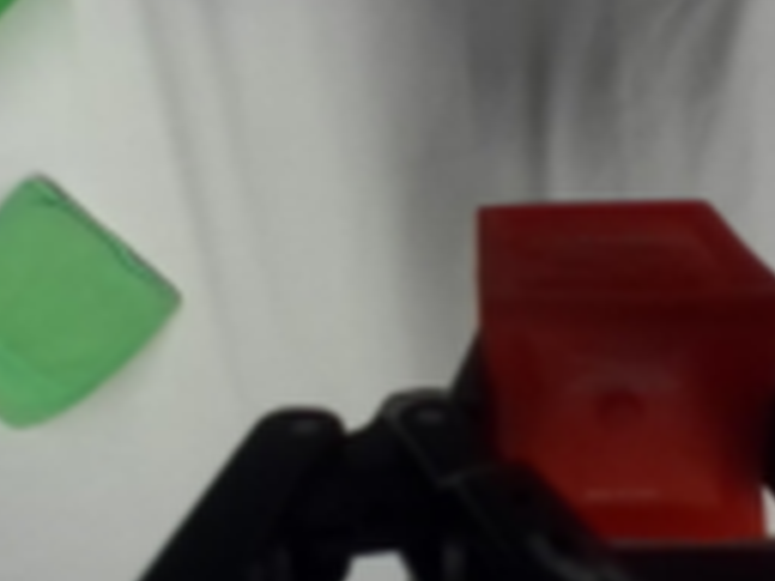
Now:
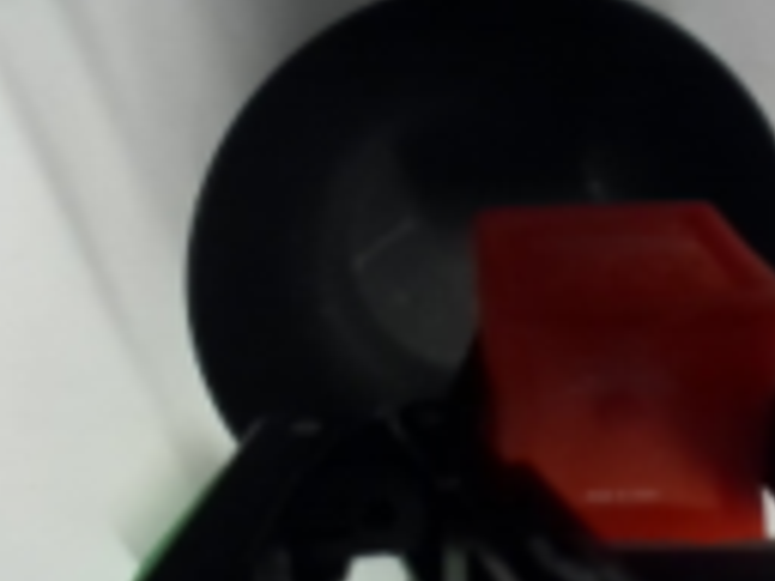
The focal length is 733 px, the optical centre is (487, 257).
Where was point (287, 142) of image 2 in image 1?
out of view
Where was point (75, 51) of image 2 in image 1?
out of view
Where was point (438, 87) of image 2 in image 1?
out of view
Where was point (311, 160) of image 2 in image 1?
out of view
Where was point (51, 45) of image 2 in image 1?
out of view
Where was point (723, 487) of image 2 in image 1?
moved
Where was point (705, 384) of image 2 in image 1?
moved
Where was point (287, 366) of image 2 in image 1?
out of view
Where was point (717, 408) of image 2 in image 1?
moved
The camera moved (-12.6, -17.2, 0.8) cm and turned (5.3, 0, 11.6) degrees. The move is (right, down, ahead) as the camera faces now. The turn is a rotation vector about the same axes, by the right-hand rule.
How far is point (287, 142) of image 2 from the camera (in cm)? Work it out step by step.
Same point in image 1: out of view, so can't triangulate
Depth by eye ≈ 21.8 cm
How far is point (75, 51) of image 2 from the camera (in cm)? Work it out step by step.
Same point in image 1: out of view, so can't triangulate
Depth by eye ≈ 24.1 cm
